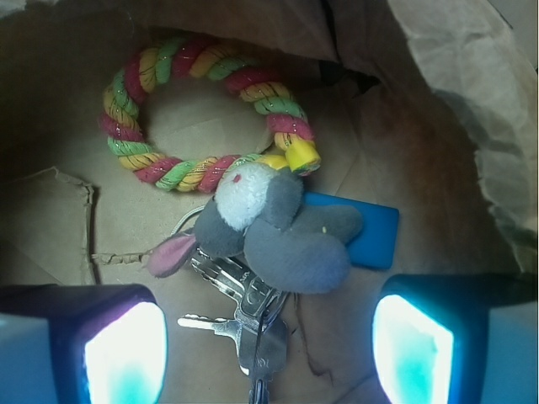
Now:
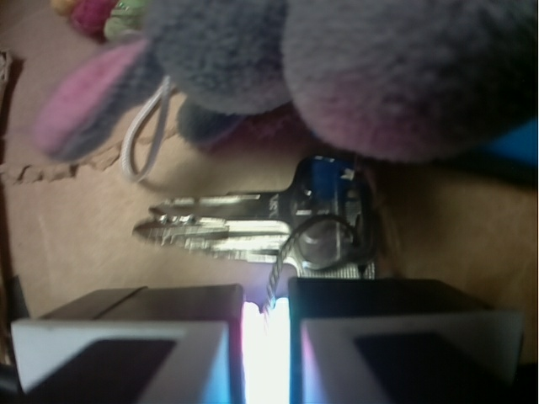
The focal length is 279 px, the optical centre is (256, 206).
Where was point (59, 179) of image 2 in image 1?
[132, 262]
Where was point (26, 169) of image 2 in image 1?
[112, 257]
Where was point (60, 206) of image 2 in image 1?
[133, 277]
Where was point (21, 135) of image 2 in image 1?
[105, 236]
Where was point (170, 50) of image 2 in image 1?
[205, 247]
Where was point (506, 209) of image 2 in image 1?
[365, 277]
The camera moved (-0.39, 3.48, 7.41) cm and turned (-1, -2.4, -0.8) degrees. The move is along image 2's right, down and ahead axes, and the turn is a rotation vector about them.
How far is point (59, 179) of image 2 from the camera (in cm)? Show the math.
Same point in image 1: (132, 262)
Lens distortion: too large to triangulate
Depth by eye ≈ 7.8 cm
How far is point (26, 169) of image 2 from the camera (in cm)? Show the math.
Same point in image 1: (112, 257)
Lens distortion: too large to triangulate
Depth by eye ≈ 7.9 cm
